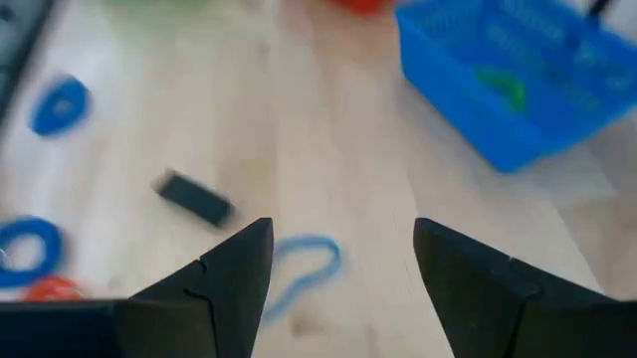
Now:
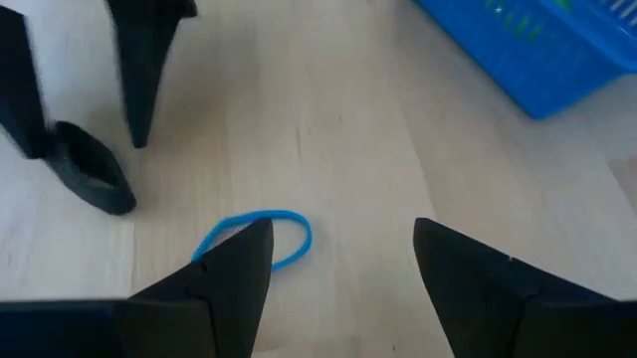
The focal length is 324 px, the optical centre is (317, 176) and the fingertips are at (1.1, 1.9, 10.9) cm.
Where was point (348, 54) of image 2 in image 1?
[363, 121]
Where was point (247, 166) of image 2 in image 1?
[291, 204]
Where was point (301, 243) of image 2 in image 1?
[330, 261]
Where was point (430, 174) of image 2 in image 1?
[424, 211]
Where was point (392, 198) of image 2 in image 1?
[397, 228]
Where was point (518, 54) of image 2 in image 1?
[484, 127]
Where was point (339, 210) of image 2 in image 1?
[358, 237]
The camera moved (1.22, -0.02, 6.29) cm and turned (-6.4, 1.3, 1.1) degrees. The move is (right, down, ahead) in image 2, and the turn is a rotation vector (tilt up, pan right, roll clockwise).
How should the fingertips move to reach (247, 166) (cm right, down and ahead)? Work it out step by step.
Same point in image 1: (291, 204)
Lens distortion: small
Without the rotation = (291, 204) rotated by (6.4, -1.3, -1.1) degrees = (284, 168)
Disparity in x = 284 − 247 = 37 px
Pixels from centre = 284 − 317 = -33 px
Depth = (focal length × move right − pixels from centre × move ahead) / disparity = (324 × 1.22 − (-33) × 6.29) / 37 = (395.28 − (-207.57)) / 37 = 602.85 / 37 = 16.3 cm
Right of the camera = (x − centre x) × depth / focal length = (247 − 317) × 16.3 / 324 = -3.5 cm
Down from the camera = (y − centre y) × depth / focal length = (166 − 176) × 16.3 / 324 = -0.5 cm
Offset = (right, down, depth) − fingertips = (-3.5, -0.5, 16.3) − (1.1, 1.9, 10.9) = (-4.6, -2.4, 5.4) cm
Between the fingers? no
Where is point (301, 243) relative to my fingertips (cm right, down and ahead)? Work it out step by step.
Same point in image 1: (330, 261)
Lens distortion: small
Without the rotation = (330, 261) rotated by (6.4, -1.3, -1.1) degrees = (324, 223)
Disparity in x = 324 − 301 = 23 px
Pixels from centre = 324 − 317 = 7 px
Depth = (focal length × move right − pixels from centre × move ahead) / disparity = (324 × 1.22 − 7 × 6.29) / 23 = (395.28 − 44.03) / 23 = 351.25 / 23 = 15.3 cm
Right of the camera = (x − centre x) × depth / focal length = (301 − 317) × 15.3 / 324 = -0.8 cm
Down from the camera = (y − centre y) × depth / focal length = (243 − 176) × 15.3 / 324 = 3.2 cm
Offset = (right, down, depth) − fingertips = (-0.8, 3.2, 15.3) − (1.1, 1.9, 10.9) = (-1.9, 1.3, 4.4) cm
Between the fingers? no
